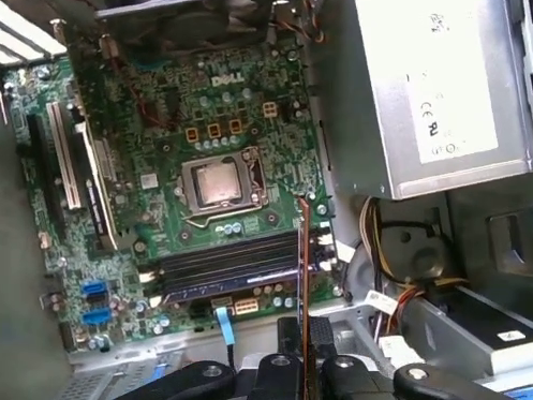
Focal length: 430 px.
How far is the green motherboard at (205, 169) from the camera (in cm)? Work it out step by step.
Physical span ≈ 24.5 cm
Endpoints: (31, 202), (317, 148)
Span in pixels = √((317 − 31)² + (202 − 148)²) = 291 px
Distance from the camera = focal length × physical span ÷ span in pixels = 430 × 24.5 ÷ 291 = 36.2 cm
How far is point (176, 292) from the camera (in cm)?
35.1
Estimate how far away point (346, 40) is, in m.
0.244
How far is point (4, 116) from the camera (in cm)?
34.5
